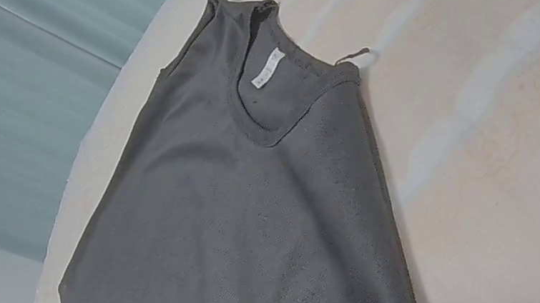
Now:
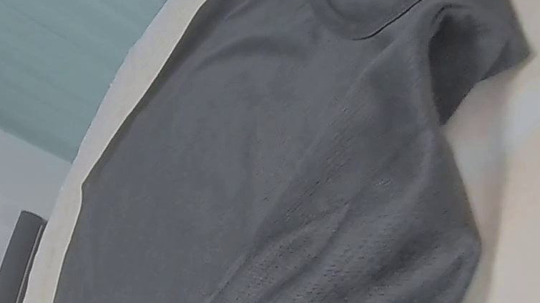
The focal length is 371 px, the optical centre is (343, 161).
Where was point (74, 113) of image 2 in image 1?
[35, 212]
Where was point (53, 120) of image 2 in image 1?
[15, 222]
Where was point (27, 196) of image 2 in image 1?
[2, 301]
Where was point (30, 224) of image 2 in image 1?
out of view
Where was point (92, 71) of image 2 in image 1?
[47, 167]
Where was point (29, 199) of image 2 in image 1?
out of view
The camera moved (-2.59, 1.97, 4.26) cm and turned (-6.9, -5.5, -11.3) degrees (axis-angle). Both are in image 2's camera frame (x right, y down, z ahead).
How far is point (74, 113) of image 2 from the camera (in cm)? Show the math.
Same point in image 1: (35, 212)
Lens distortion: too large to triangulate
Estimated depth ≈ 196.9 cm
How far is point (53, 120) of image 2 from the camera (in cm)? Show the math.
Same point in image 1: (15, 222)
Lens distortion: too large to triangulate
Estimated depth ≈ 195.8 cm
